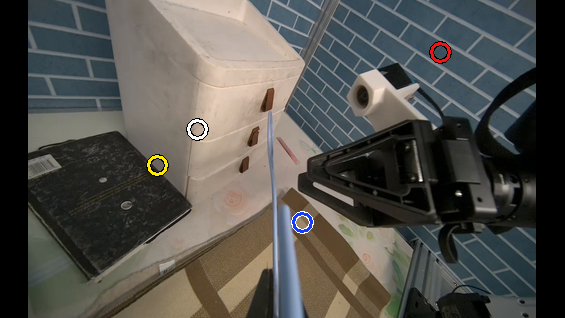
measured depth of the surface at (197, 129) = 236 mm
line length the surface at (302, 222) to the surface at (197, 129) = 283 mm
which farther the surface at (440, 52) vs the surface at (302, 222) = the surface at (440, 52)
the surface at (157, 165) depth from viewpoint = 333 mm
